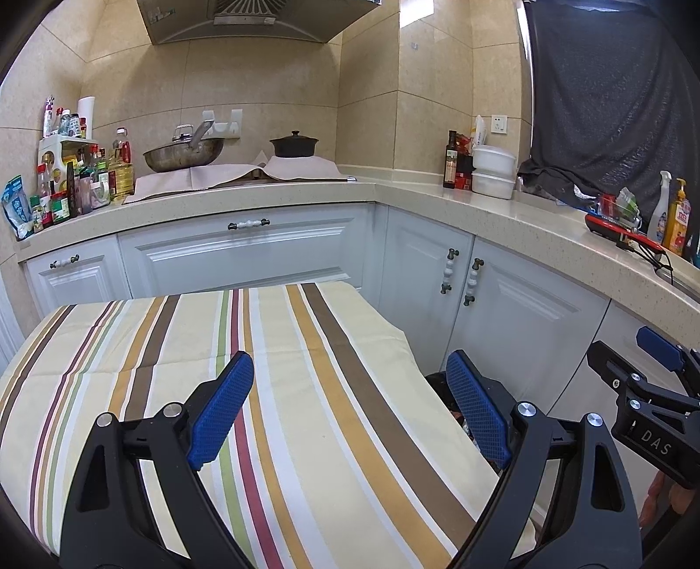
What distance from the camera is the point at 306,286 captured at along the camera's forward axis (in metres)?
0.548

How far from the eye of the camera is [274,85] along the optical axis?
100.1 cm

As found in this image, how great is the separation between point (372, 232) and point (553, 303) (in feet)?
2.084

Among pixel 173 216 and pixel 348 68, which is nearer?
pixel 173 216

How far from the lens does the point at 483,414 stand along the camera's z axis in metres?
0.079

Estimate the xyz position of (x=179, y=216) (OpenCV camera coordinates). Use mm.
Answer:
(-447, -173, 582)

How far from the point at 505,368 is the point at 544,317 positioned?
0.541ft

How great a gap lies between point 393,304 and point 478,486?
2.404 feet

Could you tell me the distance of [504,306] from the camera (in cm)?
52.7

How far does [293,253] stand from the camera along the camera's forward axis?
0.812 metres

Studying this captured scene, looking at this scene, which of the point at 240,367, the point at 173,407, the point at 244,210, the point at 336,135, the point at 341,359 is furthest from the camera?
the point at 336,135

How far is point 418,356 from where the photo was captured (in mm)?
832

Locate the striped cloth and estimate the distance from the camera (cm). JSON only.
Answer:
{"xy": [306, 394], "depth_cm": 29.2}

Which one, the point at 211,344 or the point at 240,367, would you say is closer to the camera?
the point at 240,367

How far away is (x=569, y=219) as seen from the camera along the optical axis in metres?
0.697

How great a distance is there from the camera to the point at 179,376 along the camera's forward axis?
285mm

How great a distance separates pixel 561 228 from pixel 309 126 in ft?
3.922

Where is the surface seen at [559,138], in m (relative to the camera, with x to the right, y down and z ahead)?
(0.850, -0.588, 0.732)
